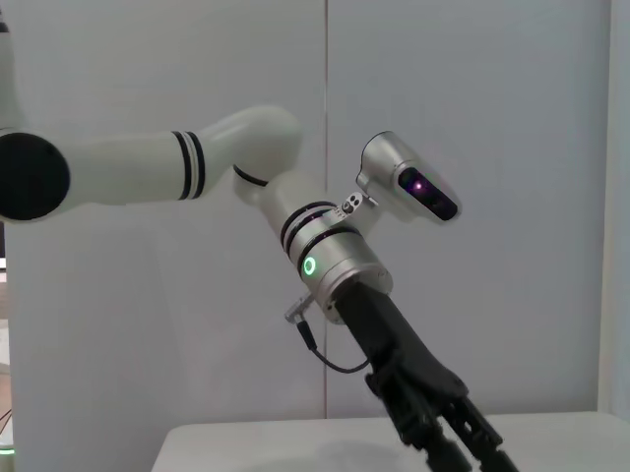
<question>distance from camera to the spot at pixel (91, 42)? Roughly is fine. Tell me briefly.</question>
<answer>The spot at pixel (91, 42) sits 670 mm from the camera.</answer>
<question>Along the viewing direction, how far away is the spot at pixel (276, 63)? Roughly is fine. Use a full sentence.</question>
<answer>The range from the camera to the spot at pixel (276, 63) is 701 mm.</answer>
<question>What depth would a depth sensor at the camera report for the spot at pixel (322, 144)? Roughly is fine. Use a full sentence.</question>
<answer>Measured from the camera, the spot at pixel (322, 144) is 718 mm away.</answer>
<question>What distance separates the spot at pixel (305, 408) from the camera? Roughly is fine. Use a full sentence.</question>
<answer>The photo places the spot at pixel (305, 408) at a depth of 747 mm.</answer>
